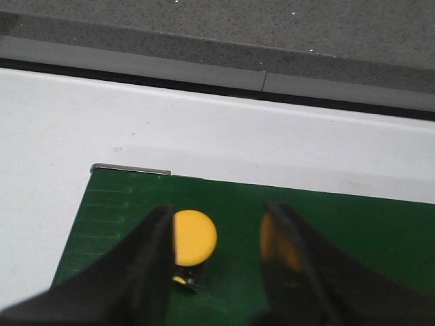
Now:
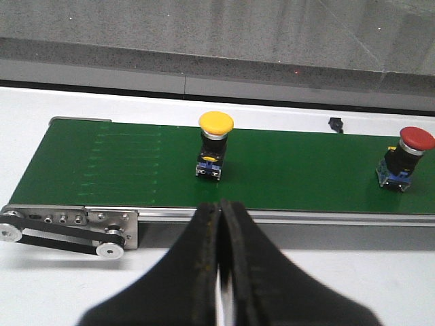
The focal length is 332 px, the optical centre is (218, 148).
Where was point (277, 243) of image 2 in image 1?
out of view
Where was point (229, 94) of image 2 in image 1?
[323, 96]
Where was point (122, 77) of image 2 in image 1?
[183, 70]
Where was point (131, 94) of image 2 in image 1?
[193, 88]
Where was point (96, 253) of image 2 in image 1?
out of view
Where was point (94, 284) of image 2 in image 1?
out of view
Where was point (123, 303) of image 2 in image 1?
on the gripper
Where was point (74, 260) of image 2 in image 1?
out of view
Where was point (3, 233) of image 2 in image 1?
out of view
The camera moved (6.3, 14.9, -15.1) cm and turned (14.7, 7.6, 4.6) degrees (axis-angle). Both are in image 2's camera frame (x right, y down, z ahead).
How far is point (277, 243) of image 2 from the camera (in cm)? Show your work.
In image 1: out of view, so can't triangulate
Depth by eye: about 41.8 cm
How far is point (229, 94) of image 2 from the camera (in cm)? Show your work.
In image 1: (323, 96)
Lens distortion: small
Without the rotation = (323, 96) rotated by (-14.7, -7.6, -4.6) degrees = (274, 176)
Shift in y = 176 - 94 = 82 px
Pixels from centre = 176 - 148 = 28 px
Depth = (focal length * move down - pixels from centre * move ahead) / shift = (332 * 14.9 - 28 * (-15.1)) / 82 = (4946.8 - (-422.8)) / 82 = 5369.6 / 82 = 65.5 cm
